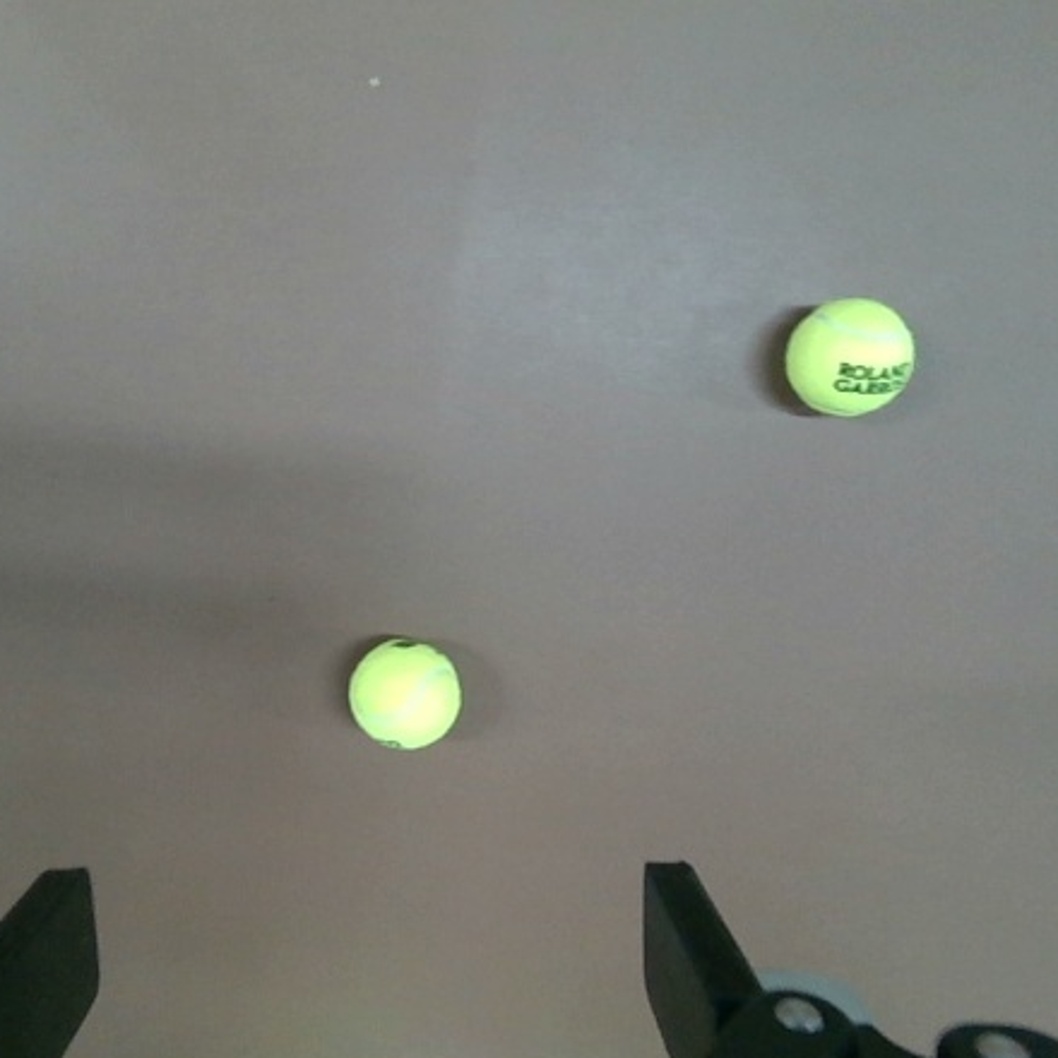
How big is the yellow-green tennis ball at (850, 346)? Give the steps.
Real size ≈ 6.6 cm
Endpoints: (850, 299), (850, 414)
Apparent size = 414 − 299 = 115 px
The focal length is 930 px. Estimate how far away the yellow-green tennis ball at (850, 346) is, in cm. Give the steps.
Depth = focal length × real size / apparent size = 930 × 6.6 / 115 = 53.4 cm
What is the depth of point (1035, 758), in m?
0.626
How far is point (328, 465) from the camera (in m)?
0.590
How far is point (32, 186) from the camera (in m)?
0.556
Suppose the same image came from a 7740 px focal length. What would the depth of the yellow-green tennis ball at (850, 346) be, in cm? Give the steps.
Depth = focal length × real size / apparent size = 7740 × 6.6 / 115 = 444.2 cm
